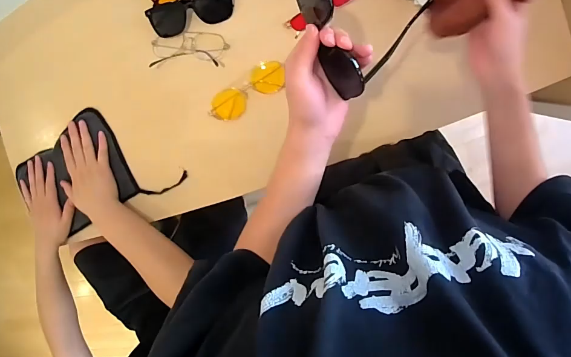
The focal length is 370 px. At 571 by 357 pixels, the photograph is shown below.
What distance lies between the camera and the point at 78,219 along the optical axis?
0.624 m

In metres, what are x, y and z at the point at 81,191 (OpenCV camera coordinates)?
(-0.363, 0.037, 0.593)

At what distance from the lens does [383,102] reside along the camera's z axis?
55.8 cm

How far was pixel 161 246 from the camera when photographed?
1.953ft

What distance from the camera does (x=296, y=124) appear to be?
1.193 ft

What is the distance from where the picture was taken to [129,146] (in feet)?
1.969

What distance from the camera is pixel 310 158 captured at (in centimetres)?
38.0

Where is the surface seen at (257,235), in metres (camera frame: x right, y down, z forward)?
(-0.032, 0.063, 0.411)

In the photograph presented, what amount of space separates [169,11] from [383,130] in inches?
15.31

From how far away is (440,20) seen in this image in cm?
35.3

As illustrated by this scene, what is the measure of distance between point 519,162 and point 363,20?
32.1 cm

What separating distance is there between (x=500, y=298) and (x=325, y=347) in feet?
0.355

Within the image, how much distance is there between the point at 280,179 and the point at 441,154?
25.1cm

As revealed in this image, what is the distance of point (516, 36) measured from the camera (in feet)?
0.995

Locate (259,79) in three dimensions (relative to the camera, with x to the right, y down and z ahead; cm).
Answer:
(-4.0, -15.1, 55.7)

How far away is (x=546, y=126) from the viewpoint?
1195 millimetres
